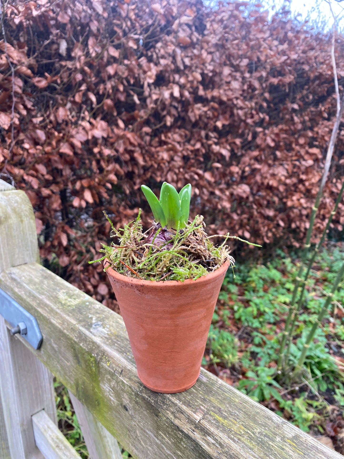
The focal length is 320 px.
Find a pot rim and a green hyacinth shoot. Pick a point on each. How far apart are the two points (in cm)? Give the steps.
Pot rim: at (164, 282), depth ≈ 26.4 cm
Green hyacinth shoot: at (169, 205), depth ≈ 30.4 cm
Offset across the image ≈ 6.7 cm
Depth offset = 30.4 − 26.4 = 4.0 cm
Distance = √(offset across the image² + depth offset²) = √(6.7² + 4.0²) = 7.8 cm
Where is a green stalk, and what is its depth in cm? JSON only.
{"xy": [297, 283], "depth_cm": 96.1}
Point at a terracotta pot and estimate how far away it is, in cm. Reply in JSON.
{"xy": [167, 326], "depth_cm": 28.4}
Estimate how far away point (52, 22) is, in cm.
79.2
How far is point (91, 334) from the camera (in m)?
0.382
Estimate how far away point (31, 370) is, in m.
0.526
